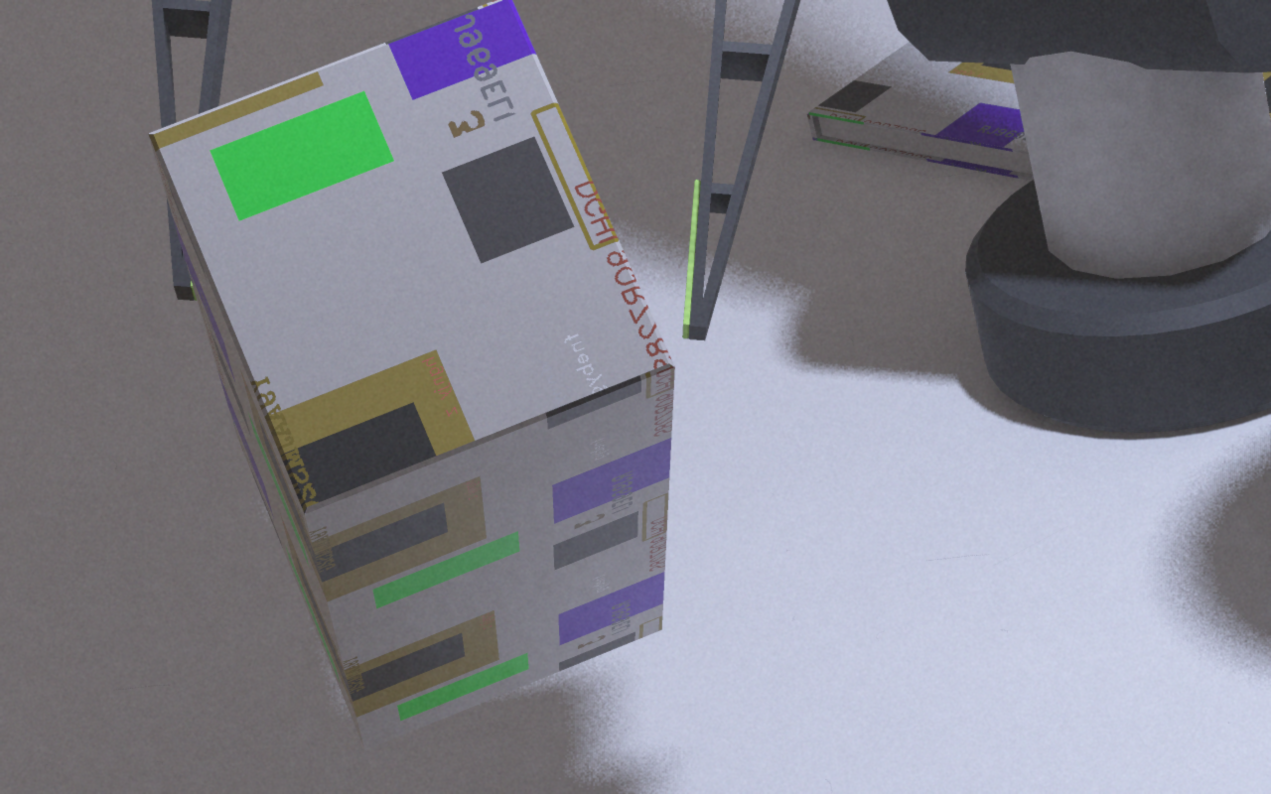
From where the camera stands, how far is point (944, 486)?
1064 millimetres

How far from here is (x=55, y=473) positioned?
1.184 metres

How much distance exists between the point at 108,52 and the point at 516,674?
2.042 feet

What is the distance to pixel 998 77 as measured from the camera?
1245 mm

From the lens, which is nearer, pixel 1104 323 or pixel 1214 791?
pixel 1214 791

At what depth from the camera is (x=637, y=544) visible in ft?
2.691

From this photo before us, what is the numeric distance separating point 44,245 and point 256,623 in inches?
10.92

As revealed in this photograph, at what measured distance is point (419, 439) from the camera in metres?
0.714

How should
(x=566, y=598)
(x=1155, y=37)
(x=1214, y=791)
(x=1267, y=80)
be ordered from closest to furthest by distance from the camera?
(x=566, y=598) → (x=1214, y=791) → (x=1155, y=37) → (x=1267, y=80)

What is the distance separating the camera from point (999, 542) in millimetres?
1034

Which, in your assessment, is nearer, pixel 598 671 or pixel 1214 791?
pixel 1214 791

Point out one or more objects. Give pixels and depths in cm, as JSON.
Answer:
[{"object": "box", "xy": [432, 365], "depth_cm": 71.8}]

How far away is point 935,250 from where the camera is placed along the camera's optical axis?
117.9 centimetres

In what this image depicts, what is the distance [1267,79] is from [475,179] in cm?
52.2

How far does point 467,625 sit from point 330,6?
25.53 inches

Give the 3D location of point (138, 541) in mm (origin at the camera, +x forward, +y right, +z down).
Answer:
(1137, -136, 40)

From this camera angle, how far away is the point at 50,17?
4.907 ft

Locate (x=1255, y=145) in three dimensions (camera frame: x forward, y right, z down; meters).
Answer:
(1.057, 0.158, -0.064)
